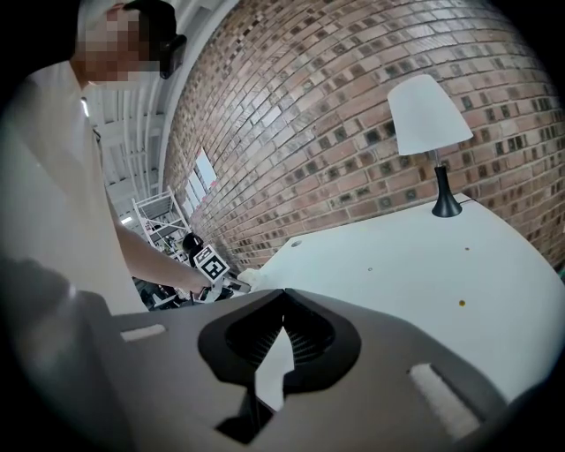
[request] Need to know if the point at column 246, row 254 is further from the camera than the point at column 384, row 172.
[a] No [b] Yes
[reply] b
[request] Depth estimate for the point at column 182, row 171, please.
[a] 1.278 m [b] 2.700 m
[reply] a
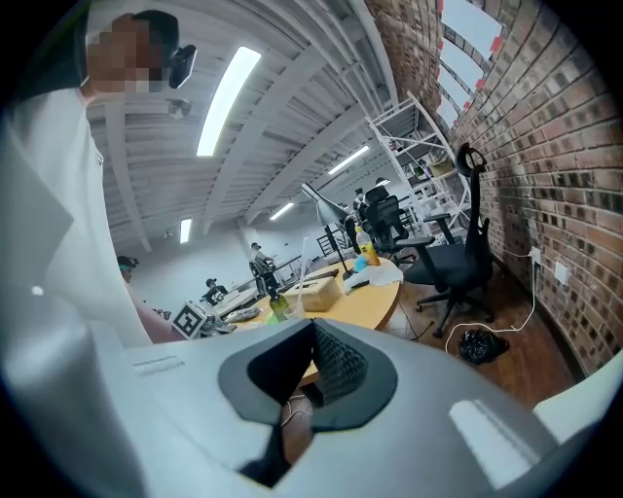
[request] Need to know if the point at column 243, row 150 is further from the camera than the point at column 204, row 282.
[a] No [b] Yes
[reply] a
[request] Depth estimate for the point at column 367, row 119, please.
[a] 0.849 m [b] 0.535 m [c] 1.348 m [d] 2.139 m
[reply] c
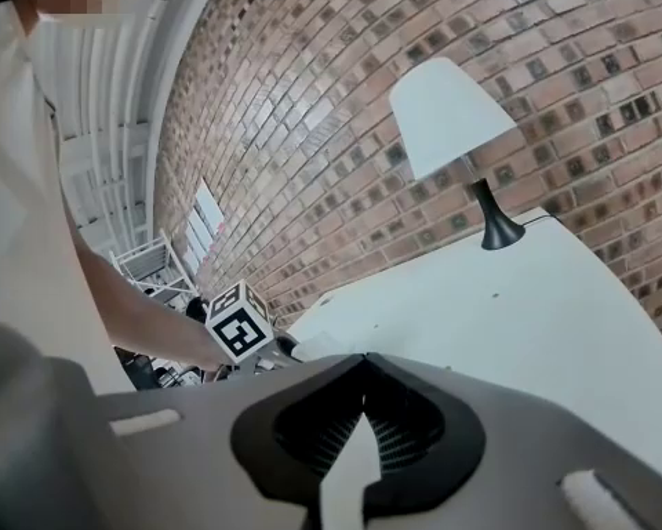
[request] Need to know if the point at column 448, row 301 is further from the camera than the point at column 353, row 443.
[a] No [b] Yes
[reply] b
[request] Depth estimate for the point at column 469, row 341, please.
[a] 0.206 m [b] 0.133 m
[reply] a
